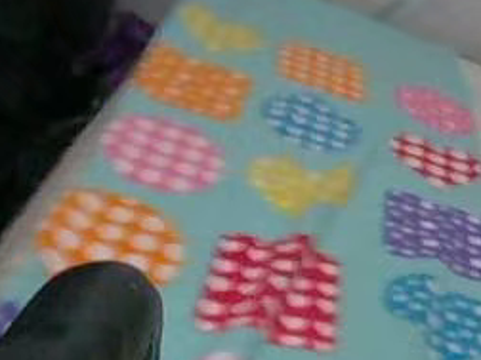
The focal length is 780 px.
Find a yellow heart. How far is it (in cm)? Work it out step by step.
Position in the image: (285, 183)
Edges: (251, 180), (349, 194)
Apparent size = √((349 - 251)² + (194 - 180)²) = 99 px
Actual size ≈ 11.1 cm
Distance from the camera = focal length · actual size / apparent size = 780 · 11.1 / 99 = 87.5 cm
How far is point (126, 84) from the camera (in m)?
0.88
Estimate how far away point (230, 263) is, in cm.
69.6
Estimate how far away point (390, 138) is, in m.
1.01
